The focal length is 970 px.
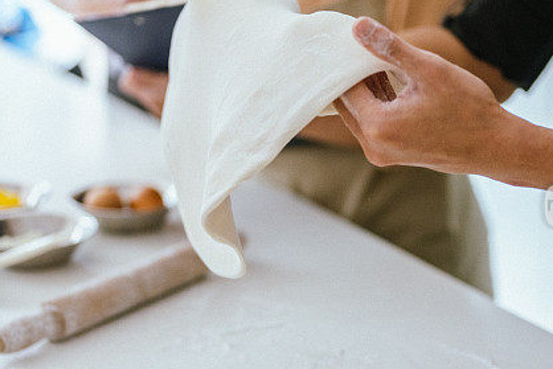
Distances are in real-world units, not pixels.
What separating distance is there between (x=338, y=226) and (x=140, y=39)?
454mm

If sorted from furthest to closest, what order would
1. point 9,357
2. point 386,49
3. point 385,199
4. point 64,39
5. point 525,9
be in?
point 64,39 → point 385,199 → point 525,9 → point 9,357 → point 386,49

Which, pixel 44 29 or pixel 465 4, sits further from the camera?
pixel 44 29

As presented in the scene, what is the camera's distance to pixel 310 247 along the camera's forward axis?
61.1 inches

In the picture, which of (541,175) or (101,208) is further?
(101,208)

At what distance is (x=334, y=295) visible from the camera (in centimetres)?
137

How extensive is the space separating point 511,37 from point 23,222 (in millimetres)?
803

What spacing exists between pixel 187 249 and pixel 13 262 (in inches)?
9.4

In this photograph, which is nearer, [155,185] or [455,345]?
[455,345]

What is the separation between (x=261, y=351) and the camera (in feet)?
3.89

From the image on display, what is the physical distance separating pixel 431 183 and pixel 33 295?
960 millimetres

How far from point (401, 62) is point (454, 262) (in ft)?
3.98

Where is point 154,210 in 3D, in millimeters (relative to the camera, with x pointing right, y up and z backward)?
(-194, -42, -1549)

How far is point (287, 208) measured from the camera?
1.75m

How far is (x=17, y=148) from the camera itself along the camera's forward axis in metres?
2.01

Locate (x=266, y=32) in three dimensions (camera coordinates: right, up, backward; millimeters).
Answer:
(-11, 169, -1081)

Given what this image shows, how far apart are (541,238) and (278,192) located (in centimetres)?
147

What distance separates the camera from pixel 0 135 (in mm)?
2090

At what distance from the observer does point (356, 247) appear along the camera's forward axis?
1.56 m

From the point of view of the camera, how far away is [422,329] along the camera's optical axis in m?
1.26

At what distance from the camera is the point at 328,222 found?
1675 mm

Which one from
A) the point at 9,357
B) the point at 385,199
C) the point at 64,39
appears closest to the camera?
the point at 9,357

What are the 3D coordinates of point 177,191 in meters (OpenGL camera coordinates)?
(-0.12, -0.01, -1.21)
